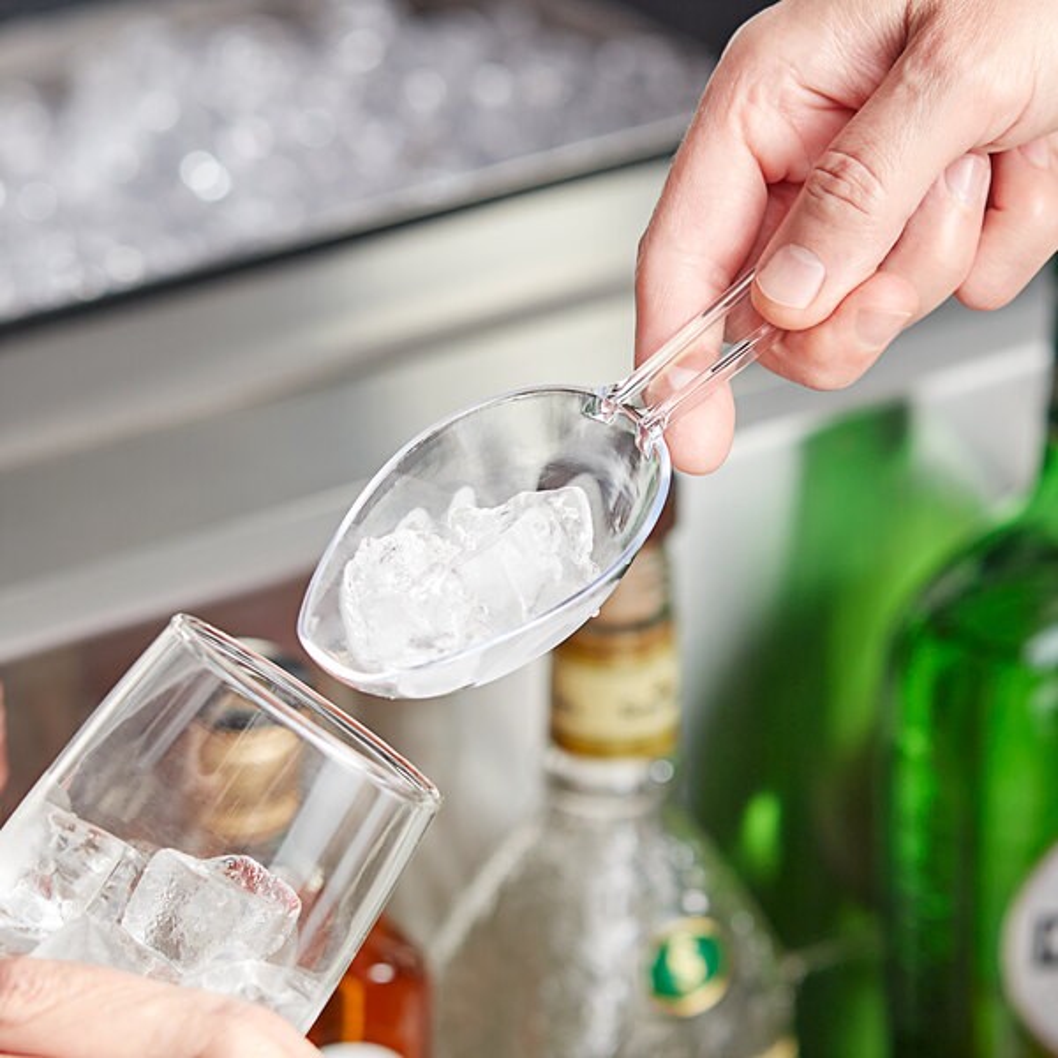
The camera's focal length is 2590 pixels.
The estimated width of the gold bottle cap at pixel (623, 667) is 3.5 centimetres.
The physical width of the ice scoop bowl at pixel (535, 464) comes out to 5.3 centimetres.
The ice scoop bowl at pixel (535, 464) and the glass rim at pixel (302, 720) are 9.8 centimetres apart.
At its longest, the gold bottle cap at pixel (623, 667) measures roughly 7.2 centimetres.
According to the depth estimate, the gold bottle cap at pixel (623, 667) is 70.9 centimetres from the camera.
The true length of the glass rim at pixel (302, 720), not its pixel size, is 6.7 centimetres.
